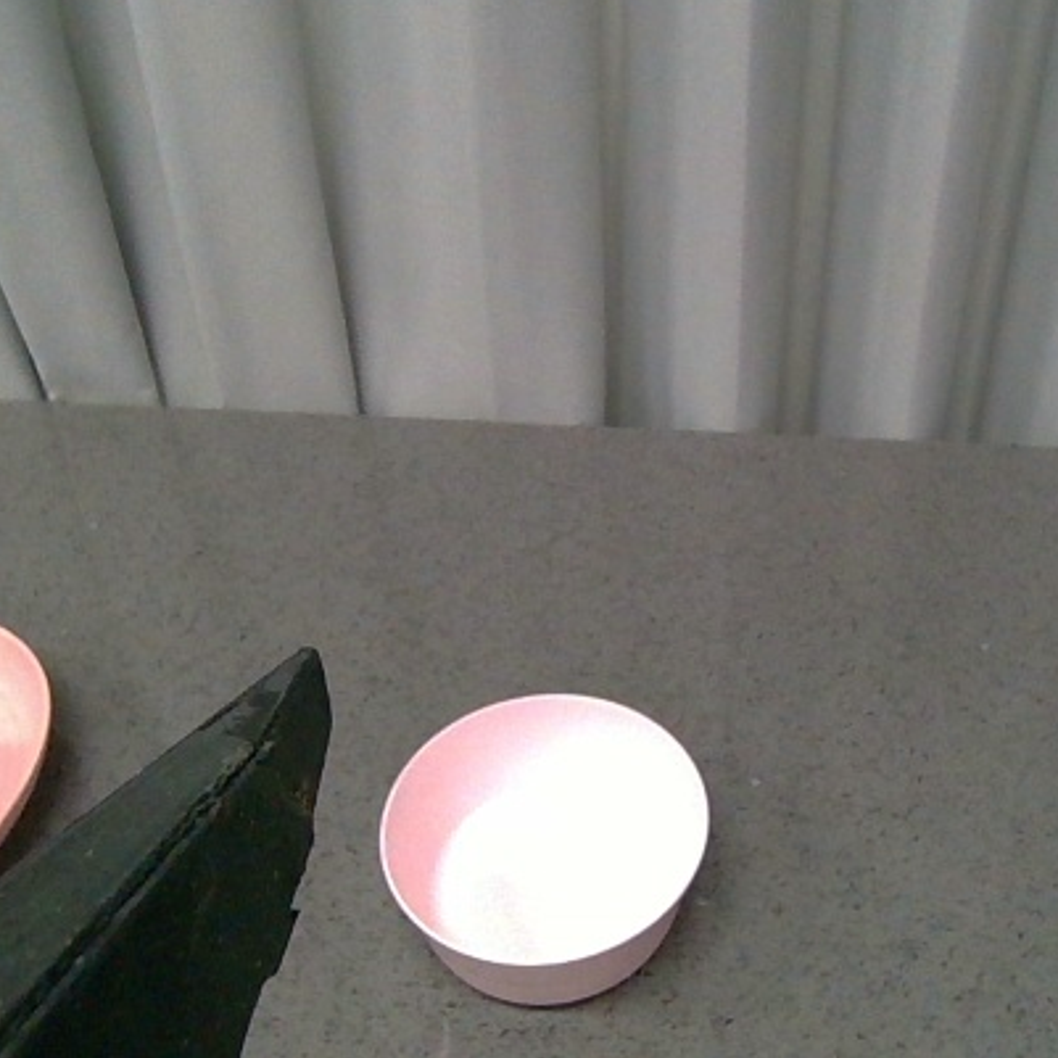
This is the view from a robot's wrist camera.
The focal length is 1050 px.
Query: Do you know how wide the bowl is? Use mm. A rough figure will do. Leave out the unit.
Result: 120
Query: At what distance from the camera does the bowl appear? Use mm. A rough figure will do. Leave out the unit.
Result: 428
